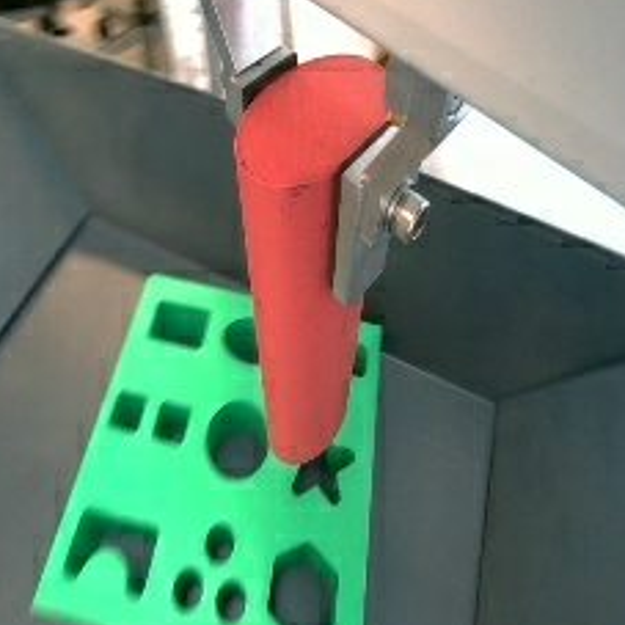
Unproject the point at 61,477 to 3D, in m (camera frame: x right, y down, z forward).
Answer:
(-0.226, 0.112, 0.373)

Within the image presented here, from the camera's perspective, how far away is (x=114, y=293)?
1.520 ft

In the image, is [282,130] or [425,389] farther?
[425,389]

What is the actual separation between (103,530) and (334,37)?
404 mm

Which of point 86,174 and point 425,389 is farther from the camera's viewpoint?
point 86,174

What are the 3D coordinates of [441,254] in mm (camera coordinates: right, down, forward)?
(114, -38, 387)

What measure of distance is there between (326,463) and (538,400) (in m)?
0.21

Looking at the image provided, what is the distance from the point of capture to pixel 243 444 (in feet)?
1.31

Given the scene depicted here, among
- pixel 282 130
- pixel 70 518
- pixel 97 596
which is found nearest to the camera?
pixel 282 130

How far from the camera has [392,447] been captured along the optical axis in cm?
41.4

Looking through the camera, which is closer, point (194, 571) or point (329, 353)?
point (329, 353)

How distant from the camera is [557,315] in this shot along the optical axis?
376mm

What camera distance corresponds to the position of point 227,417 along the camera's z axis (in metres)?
0.38

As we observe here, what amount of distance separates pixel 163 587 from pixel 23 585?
0.443ft

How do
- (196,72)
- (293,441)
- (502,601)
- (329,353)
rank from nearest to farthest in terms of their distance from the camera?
(329,353), (293,441), (502,601), (196,72)

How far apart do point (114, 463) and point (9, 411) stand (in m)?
0.15

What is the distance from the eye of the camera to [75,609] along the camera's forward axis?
0.29 m

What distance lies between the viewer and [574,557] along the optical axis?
32.6 centimetres

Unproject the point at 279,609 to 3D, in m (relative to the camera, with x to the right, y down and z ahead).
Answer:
(-0.027, 0.179, 0.341)

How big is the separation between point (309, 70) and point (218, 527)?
0.27 metres

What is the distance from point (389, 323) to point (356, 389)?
0.275 ft

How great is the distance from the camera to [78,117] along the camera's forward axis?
44.5 cm

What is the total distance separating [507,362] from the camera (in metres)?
0.42
